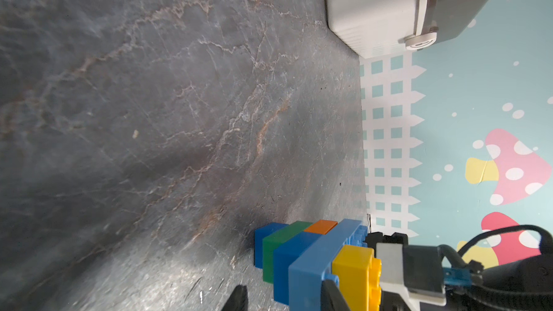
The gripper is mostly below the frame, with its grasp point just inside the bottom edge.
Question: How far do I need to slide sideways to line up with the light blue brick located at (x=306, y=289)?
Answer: right by 0.5 in

